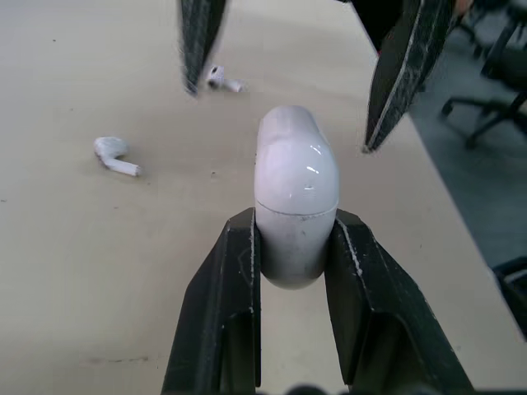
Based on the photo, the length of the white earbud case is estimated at 49 millimeters.
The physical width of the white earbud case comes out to 20 millimeters.
